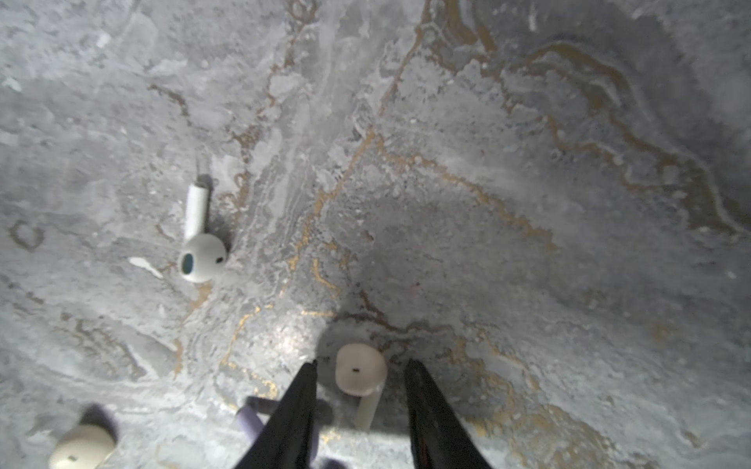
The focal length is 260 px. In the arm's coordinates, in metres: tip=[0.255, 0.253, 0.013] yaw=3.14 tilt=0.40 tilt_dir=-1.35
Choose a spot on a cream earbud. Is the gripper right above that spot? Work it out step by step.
Cream earbud: at (360, 367)
Going straight down, the gripper lands at: (359, 377)
Offset right in the image ~ 0.000 m
Offset up in the image ~ 0.003 m
Image right, in the arm's axes = (cos(yaw), sin(yaw)) = (cos(3.14), sin(3.14)) = (-1.000, 0.002)
Image up, in the arm's axes = (-sin(yaw), cos(yaw)) = (-0.002, -1.000)
Move = offset right * image right + offset up * image up = 0.000 * (-1.000, 0.002) + 0.003 * (-0.002, -1.000) = (0.000, -0.003) m
Goal = tip + move = (0.255, 0.253) + (0.000, -0.003) = (0.255, 0.250) m
Length of the move = sqrt(0.000**2 + (-0.003)**2) = 0.003 m
Lined up (within 0.02 m)? 0.003 < 0.02, so yes
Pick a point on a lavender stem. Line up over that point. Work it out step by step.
Lavender stem: at (249, 418)
Going straight down, the gripper lands at: (359, 377)
Offset right in the image ~ -0.043 m
Offset up in the image ~ -0.018 m
Image right, in the arm's axes = (cos(yaw), sin(yaw)) = (cos(3.14), sin(3.14)) = (-1.000, 0.002)
Image up, in the arm's axes = (-sin(yaw), cos(yaw)) = (-0.002, -1.000)
Move = offset right * image right + offset up * image up = -0.043 * (-1.000, 0.002) + (-0.018) * (-0.002, -1.000) = (0.043, 0.018) m
Goal = tip + move = (0.255, 0.253) + (0.043, 0.018) = (0.298, 0.271) m
Length of the move = sqrt(0.043**2 + 0.018**2) = 0.047 m
Already lined up (within 0.02 m)? 0.047 >= 0.02, so no
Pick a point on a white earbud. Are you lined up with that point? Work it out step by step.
White earbud: at (200, 251)
Going straight down, the gripper lands at: (359, 377)
Offset right in the image ~ -0.052 m
Offset up in the image ~ 0.044 m
Image right, in the arm's axes = (cos(yaw), sin(yaw)) = (cos(3.14), sin(3.14)) = (-1.000, 0.002)
Image up, in the arm's axes = (-sin(yaw), cos(yaw)) = (-0.002, -1.000)
Move = offset right * image right + offset up * image up = -0.052 * (-1.000, 0.002) + 0.044 * (-0.002, -1.000) = (0.052, -0.044) m
Goal = tip + move = (0.255, 0.253) + (0.052, -0.044) = (0.307, 0.209) m
Length of the move = sqrt(0.052**2 + (-0.044)**2) = 0.068 m
Lined up (within 0.02 m)? 0.068 >= 0.02, so no
